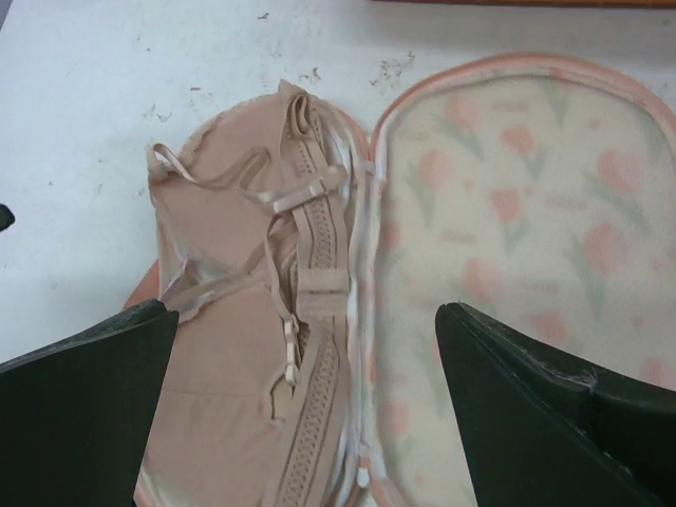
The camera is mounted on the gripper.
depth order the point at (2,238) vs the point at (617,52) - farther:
point at (2,238)
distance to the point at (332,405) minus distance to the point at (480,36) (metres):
-0.066
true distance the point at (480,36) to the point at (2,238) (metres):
0.508
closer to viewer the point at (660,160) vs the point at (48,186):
point at (660,160)
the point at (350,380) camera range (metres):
0.274
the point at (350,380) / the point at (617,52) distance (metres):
0.261
